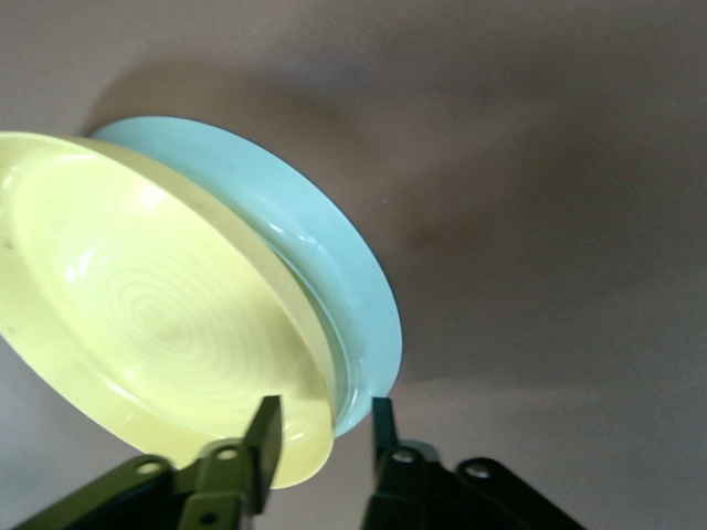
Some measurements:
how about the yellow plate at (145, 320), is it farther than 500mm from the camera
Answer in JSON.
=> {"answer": false}
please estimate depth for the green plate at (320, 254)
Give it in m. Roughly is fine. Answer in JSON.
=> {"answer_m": 0.16}
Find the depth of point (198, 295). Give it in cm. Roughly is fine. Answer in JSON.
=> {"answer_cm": 18}
